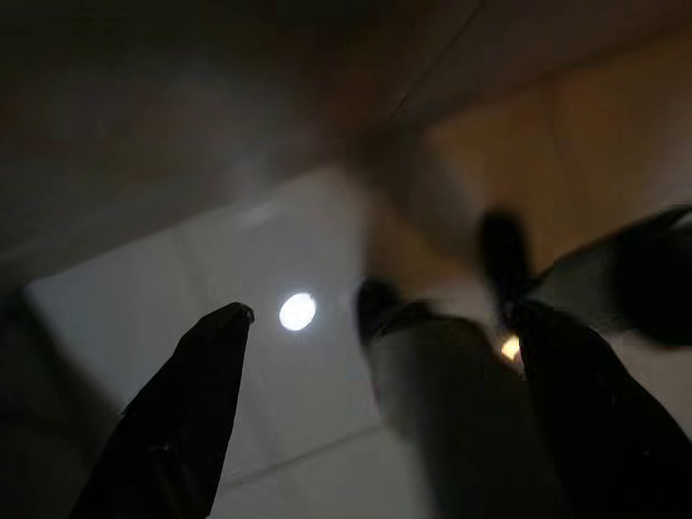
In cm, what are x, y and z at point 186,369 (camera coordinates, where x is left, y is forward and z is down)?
(3.0, 8.0, 2.1)

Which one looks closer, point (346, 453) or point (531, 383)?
point (531, 383)

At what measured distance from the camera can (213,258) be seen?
62.6 centimetres

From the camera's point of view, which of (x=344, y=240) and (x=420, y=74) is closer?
(x=420, y=74)

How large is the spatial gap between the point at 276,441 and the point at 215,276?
265 millimetres

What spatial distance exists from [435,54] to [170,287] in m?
0.525

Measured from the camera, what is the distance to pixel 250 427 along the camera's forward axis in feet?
2.152

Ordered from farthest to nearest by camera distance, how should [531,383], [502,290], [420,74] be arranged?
[502,290] > [420,74] > [531,383]

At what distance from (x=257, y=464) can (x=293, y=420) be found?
8.9 centimetres

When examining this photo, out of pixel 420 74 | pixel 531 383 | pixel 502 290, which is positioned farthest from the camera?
pixel 502 290

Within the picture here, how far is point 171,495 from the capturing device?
6.6cm

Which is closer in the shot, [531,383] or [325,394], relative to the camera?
[531,383]

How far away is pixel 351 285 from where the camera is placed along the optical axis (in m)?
0.641

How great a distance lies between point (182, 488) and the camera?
6.8cm

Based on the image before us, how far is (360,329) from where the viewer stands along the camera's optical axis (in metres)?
0.631

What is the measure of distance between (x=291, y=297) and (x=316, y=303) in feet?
0.121

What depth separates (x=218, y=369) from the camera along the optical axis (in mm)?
88

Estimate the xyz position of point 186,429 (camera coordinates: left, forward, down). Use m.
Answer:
(0.026, 0.070, 0.028)

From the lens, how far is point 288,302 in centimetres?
64.0

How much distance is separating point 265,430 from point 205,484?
2.063 feet

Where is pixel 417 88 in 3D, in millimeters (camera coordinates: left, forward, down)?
(-48, 309, -118)

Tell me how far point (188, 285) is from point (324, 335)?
0.687 feet

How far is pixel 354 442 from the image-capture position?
664 millimetres
